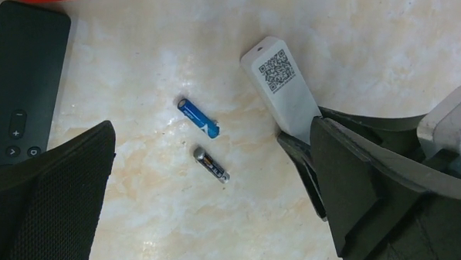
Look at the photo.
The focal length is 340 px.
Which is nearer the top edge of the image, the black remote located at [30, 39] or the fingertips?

The black remote located at [30, 39].

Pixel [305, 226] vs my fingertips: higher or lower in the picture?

Lower.

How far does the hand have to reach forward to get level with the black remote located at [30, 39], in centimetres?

6.4 centimetres.

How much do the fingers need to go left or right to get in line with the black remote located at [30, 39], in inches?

Left 4.3 inches.

